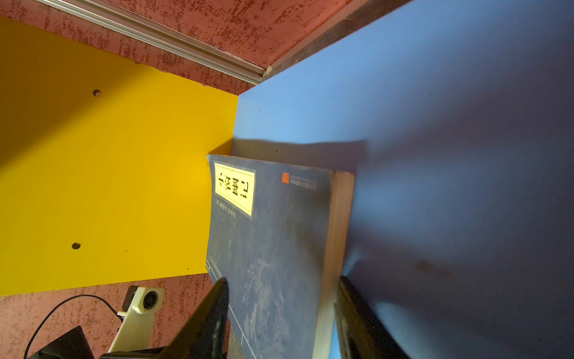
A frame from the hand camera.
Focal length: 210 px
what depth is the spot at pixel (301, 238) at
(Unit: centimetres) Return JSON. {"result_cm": 11.0}
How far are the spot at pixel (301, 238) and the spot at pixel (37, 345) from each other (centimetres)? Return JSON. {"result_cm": 61.5}
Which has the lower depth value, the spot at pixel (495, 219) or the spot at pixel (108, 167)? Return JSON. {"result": "spot at pixel (495, 219)"}
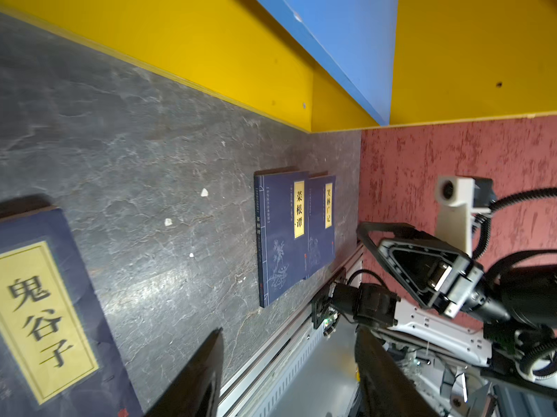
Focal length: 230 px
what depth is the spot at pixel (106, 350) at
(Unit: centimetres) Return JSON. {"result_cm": 17.8}
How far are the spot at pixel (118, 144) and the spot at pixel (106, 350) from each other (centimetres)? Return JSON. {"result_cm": 14.4}
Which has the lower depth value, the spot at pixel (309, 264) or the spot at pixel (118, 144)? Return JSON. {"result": "spot at pixel (118, 144)"}
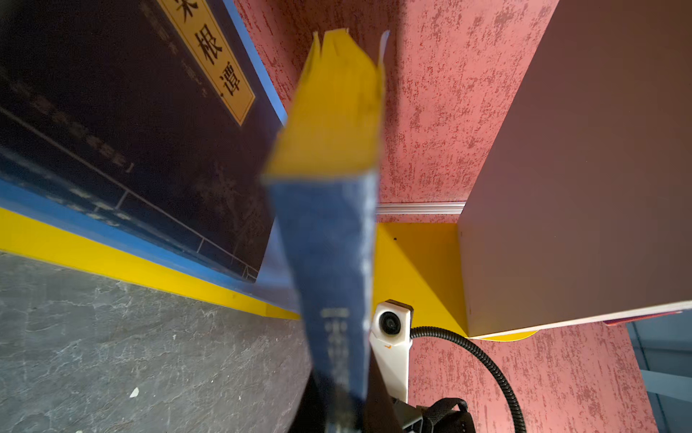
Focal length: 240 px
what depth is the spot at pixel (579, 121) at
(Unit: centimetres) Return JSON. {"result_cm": 15.9}
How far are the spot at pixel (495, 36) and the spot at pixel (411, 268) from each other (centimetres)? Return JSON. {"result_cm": 39.0}
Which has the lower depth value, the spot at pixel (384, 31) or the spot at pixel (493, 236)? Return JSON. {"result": "spot at pixel (493, 236)"}
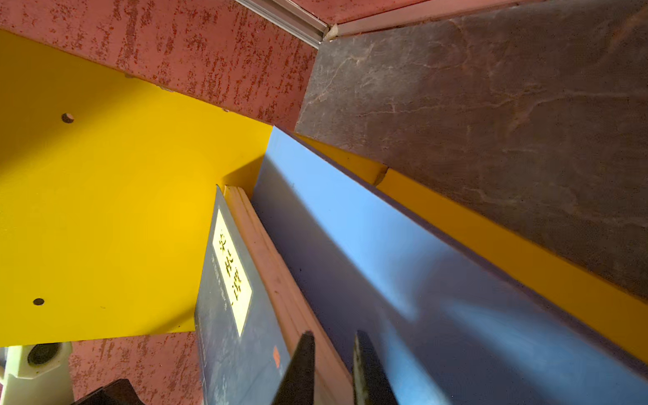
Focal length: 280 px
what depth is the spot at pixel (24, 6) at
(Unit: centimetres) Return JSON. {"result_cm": 36.2}
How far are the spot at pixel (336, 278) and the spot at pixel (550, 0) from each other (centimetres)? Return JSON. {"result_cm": 25.7}
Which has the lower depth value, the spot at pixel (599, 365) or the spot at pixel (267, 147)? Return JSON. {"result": "spot at pixel (599, 365)"}
